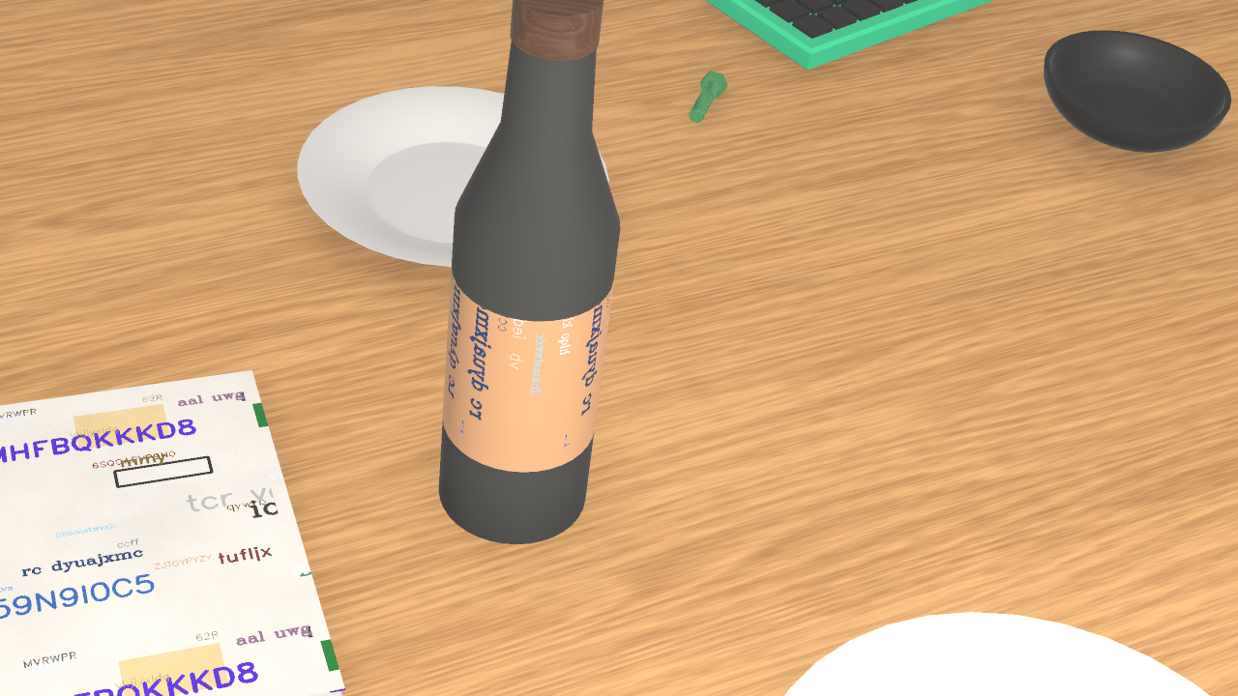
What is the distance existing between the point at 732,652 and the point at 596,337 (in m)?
0.13

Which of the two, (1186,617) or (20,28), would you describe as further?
(20,28)

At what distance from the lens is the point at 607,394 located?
818mm

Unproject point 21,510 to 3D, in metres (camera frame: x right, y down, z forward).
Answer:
(-0.228, 0.062, 0.718)

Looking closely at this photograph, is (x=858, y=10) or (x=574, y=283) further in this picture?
(x=858, y=10)

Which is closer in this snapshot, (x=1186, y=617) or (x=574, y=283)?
(x=574, y=283)

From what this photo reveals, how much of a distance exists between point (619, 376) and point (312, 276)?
0.15m

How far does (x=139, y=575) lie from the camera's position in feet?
2.29

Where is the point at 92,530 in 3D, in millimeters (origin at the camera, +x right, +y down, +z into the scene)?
(-200, 69, 714)

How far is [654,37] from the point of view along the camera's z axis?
1.05 metres

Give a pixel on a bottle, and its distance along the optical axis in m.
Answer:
[530, 291], 0.661 m

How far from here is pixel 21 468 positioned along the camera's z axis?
2.411 ft

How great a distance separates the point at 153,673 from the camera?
0.67 m

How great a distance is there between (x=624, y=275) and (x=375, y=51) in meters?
0.22

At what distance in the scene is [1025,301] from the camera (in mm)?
900

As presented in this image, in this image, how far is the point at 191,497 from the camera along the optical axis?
0.73 metres

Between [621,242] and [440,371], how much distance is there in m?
0.13

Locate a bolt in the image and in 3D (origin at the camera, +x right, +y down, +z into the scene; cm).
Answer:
[707, 95], at (4.7, -13.3, 99.2)

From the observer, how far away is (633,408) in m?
0.81
